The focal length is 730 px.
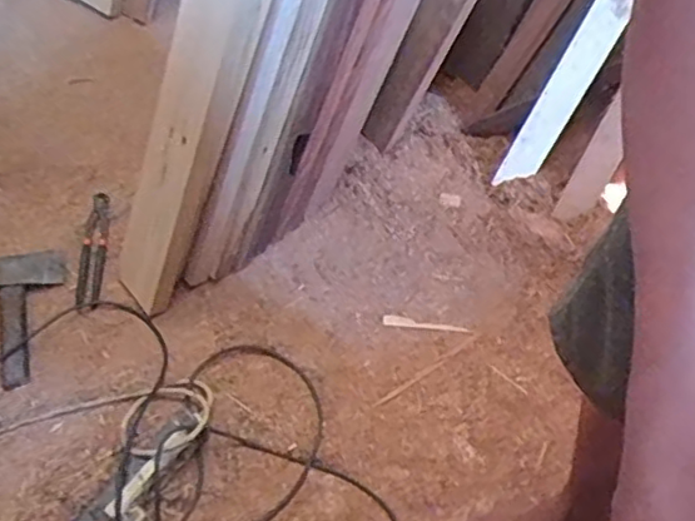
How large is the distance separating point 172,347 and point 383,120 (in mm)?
564

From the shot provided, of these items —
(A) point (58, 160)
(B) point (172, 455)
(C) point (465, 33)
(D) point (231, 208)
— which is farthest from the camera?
(A) point (58, 160)

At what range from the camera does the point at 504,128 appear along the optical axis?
1.420 m

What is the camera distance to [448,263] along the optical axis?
1312 millimetres

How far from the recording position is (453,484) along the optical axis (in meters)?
1.082

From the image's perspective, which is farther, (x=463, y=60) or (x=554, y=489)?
(x=463, y=60)

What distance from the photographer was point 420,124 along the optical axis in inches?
56.31

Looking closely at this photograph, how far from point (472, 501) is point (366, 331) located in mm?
325

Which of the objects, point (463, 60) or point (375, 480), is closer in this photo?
point (375, 480)

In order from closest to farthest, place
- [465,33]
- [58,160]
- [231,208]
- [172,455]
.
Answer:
[172,455]
[231,208]
[465,33]
[58,160]

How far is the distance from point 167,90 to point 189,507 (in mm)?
601

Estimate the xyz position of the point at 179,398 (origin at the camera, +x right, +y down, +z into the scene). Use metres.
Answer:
(-0.262, 0.216, 1.150)

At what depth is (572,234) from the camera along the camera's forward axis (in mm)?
1301

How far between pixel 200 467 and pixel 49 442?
0.802 ft

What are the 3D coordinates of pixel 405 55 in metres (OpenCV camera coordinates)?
(0.101, -0.360, 1.287)

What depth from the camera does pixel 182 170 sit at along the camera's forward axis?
3.540 feet

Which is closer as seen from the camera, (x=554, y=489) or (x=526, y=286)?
(x=554, y=489)

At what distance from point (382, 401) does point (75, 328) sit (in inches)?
20.74

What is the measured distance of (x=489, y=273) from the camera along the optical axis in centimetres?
130.1

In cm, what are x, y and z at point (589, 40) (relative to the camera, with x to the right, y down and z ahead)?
(41.0, -37.3, 123.9)

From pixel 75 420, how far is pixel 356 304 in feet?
1.589

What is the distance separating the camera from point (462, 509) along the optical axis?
1.055 meters

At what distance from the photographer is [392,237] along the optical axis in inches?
52.85
